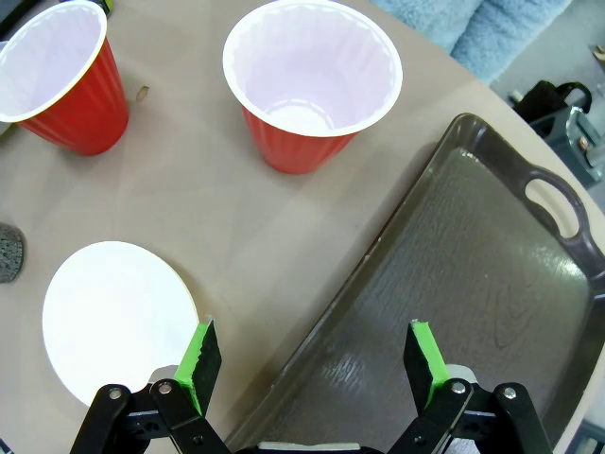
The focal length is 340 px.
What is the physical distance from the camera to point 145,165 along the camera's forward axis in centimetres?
25.0

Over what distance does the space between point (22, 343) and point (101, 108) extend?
20.8 centimetres

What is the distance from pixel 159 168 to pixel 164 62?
0.346ft

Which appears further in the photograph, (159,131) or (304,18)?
(159,131)

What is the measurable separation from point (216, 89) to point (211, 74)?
0.017 meters

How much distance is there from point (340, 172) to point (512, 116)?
21.0 cm

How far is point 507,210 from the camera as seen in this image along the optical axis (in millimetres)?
282

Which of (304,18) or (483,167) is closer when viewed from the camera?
(304,18)

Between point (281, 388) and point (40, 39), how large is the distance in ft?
0.944

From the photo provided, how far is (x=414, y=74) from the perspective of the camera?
0.296 m

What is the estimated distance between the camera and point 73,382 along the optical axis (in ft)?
0.554

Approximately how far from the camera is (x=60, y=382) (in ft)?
0.692

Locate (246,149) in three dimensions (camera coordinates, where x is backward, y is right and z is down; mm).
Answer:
(-262, -48, -67)

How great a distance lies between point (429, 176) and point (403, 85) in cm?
9.5

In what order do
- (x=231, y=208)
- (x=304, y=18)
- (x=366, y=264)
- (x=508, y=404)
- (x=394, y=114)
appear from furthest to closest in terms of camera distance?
(x=394, y=114)
(x=231, y=208)
(x=366, y=264)
(x=304, y=18)
(x=508, y=404)

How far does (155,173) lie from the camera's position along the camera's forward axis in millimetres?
250

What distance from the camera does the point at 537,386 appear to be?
25.9 cm

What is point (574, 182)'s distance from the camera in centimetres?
30.2

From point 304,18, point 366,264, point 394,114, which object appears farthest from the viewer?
point 394,114

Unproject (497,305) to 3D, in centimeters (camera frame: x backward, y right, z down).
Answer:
(-26.5, 16.7, 6.2)

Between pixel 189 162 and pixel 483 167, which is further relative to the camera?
pixel 483 167

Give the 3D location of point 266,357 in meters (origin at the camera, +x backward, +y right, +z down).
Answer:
(-0.240, -0.030, 0.090)

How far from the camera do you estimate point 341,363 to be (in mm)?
241
